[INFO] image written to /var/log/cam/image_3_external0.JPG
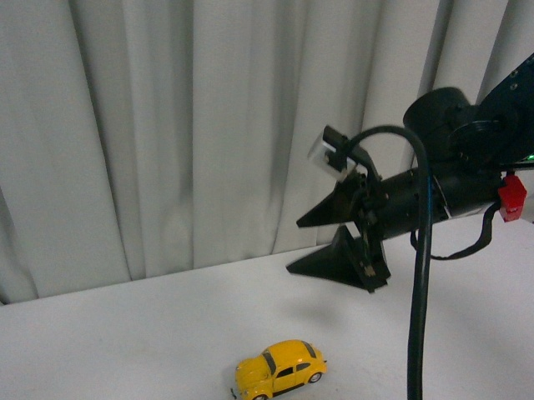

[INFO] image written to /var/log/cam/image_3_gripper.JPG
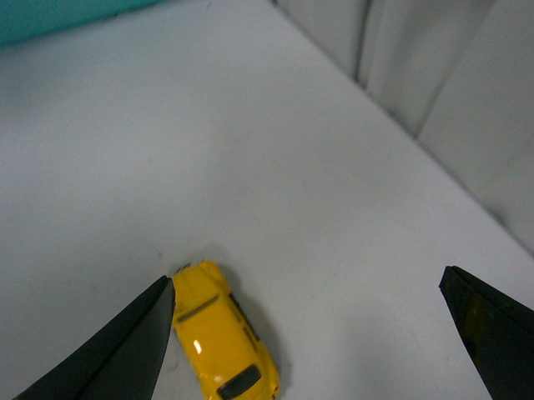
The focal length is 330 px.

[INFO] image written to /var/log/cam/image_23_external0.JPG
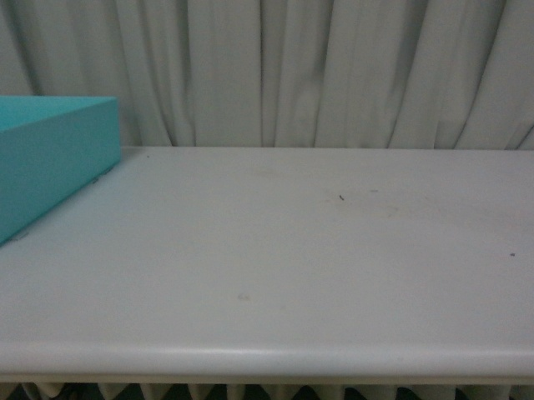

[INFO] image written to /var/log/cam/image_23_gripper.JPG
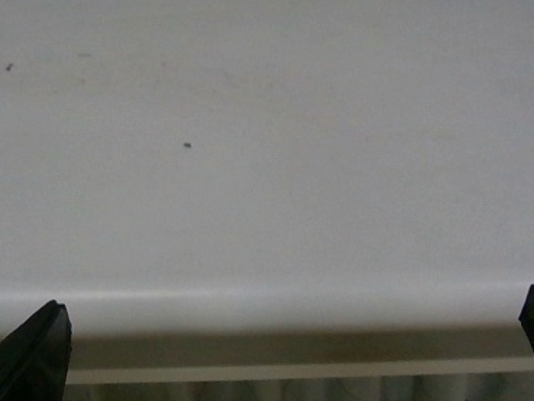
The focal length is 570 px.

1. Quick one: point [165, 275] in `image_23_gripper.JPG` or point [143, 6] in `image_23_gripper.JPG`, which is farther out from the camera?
Point [143, 6] in `image_23_gripper.JPG`.
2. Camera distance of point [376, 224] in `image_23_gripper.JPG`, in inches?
12 in.
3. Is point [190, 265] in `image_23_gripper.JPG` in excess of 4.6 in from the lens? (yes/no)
Yes.
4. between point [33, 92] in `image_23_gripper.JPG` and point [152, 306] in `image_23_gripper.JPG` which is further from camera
Point [33, 92] in `image_23_gripper.JPG`.
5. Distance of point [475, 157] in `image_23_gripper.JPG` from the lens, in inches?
14 in.
